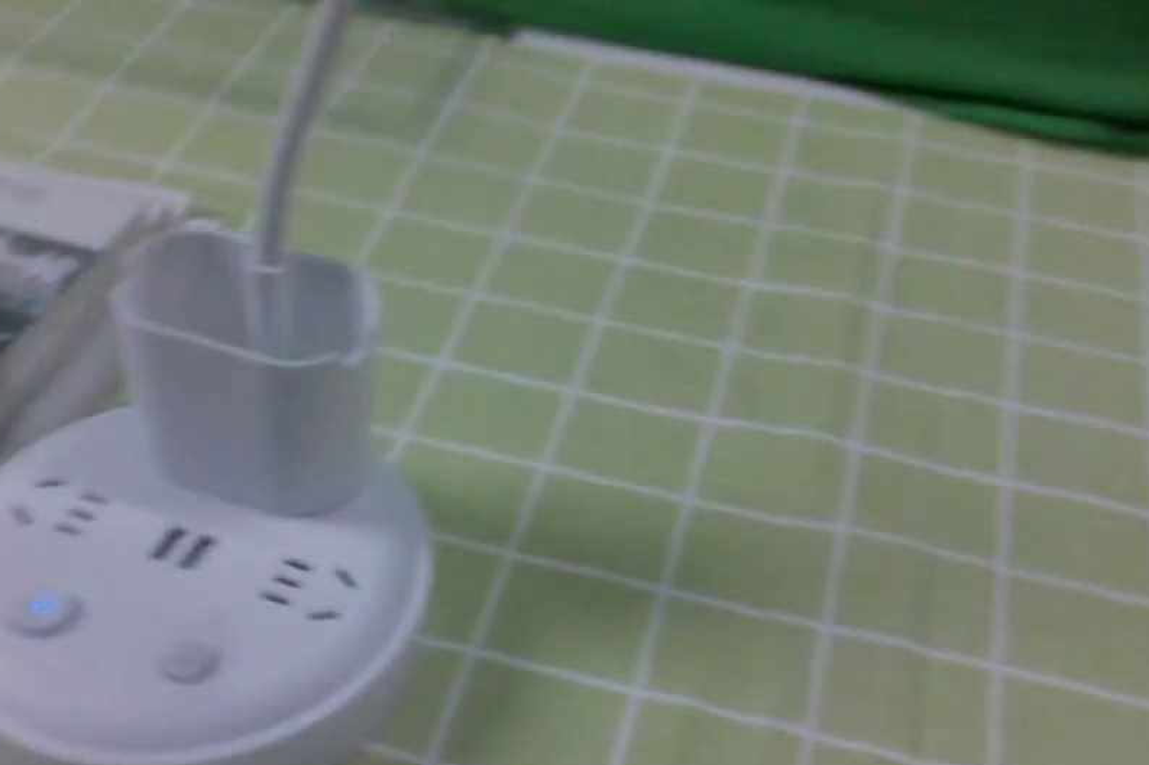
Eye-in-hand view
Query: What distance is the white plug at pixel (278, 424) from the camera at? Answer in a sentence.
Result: The picture puts the white plug at pixel (278, 424) at a depth of 33.7 centimeters.
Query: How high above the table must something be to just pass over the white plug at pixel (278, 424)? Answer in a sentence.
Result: Measured up from the table, the highest point of the white plug at pixel (278, 424) is at 8.7 centimeters.
